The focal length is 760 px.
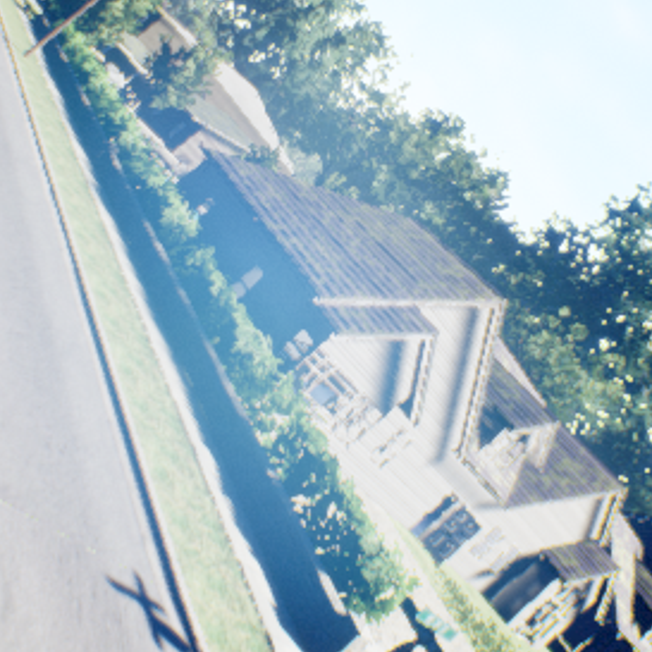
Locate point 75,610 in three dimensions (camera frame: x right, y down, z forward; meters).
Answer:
(-2.57, 2.80, 8.47)

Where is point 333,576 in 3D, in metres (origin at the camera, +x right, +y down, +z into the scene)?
(0.12, 4.24, 14.42)

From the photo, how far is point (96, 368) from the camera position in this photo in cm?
1366

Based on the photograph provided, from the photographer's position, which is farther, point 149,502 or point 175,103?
point 175,103

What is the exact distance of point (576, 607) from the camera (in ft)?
125

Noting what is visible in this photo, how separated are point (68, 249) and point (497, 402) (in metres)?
18.9

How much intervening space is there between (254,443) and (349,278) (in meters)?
8.22

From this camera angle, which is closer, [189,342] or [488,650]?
[189,342]

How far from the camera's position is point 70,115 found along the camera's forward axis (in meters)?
29.6

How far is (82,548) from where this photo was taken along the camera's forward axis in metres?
9.40

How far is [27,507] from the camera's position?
8.92 m

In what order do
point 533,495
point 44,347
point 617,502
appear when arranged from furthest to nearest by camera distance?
point 617,502 → point 533,495 → point 44,347

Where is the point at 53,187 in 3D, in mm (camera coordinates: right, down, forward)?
(-7033, -3666, 19388)

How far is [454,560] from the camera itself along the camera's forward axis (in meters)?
33.4

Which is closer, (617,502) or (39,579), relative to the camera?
(39,579)

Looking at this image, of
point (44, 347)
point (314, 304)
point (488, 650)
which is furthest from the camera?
point (488, 650)

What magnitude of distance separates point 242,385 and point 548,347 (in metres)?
56.0

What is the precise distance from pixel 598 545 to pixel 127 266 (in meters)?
27.0

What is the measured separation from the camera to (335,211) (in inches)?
1078

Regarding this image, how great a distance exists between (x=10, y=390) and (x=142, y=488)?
261 cm

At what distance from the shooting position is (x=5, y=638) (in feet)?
23.8

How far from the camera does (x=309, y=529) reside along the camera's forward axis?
1521cm

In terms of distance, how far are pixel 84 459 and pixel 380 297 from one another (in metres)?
12.9
